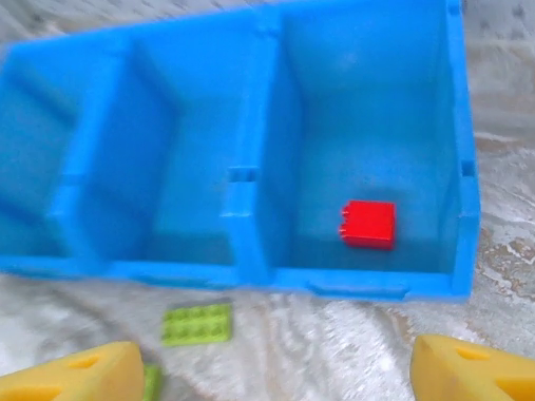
Compare the green lego near 198,324 with the blue tray: which one is closer to the camera? Return JSON.
Answer:
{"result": "green lego"}
Edge to edge, how wide is the green lego near 198,324? Measure in m. Return JSON.
Answer:
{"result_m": 0.033}
what is distance of the lime green brick near 151,369 to the camera
Measure in m. Return JSON.
Answer:
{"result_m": 0.362}
